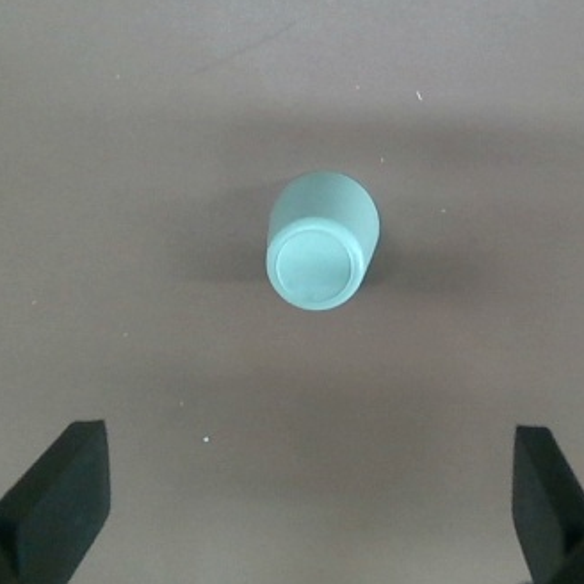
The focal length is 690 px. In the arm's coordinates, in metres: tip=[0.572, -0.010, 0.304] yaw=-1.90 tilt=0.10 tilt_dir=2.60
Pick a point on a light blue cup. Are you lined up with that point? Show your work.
Light blue cup: pixel (326, 216)
Where the gripper would land: (351, 194)
Gap right in the image ≈ -0.014 m
Gap up in the image ≈ -0.004 m
Image right, in the arm's axes = (cos(yaw), sin(yaw)) = (cos(-1.90), sin(-1.90)) = (-0.323, -0.946)
Image up, in the arm's axes = (-sin(yaw), cos(yaw)) = (0.946, -0.323)
Move = gap right × image right + gap up × image up = -0.014 × (-0.323, -0.946) + (-0.004) × (0.946, -0.323) = (0.001, 0.015) m
Goal = tip + move = (0.572, -0.010) + (0.001, 0.015) = (0.573, 0.005) m
Distance to move = √(0.001² + 0.015²) = 0.015 m
Lined up (within 0.02 m)? 0.015 < 0.02, so yes
